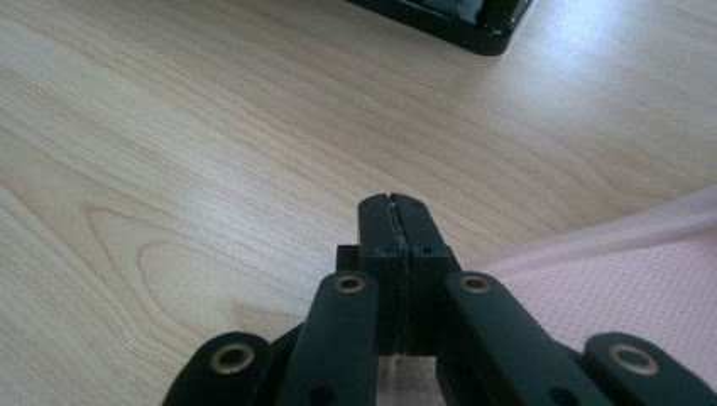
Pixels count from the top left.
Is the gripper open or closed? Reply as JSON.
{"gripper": "closed"}
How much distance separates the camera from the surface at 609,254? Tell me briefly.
About 12.7 cm from the camera.
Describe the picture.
A black robot gripper is seen over a light wood-grain surface, with pink dotted fabric at the lower right and part of a glossy black object at the top edge.
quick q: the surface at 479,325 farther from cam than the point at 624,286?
nope
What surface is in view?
It is a light wood-grain surface, like a tabletop.
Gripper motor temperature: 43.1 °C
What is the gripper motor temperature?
The gripper motor temperature is 43.1 °C.
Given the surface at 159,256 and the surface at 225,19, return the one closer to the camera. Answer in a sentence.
The surface at 159,256 is closer.
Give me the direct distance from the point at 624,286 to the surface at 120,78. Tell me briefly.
~22.0 cm
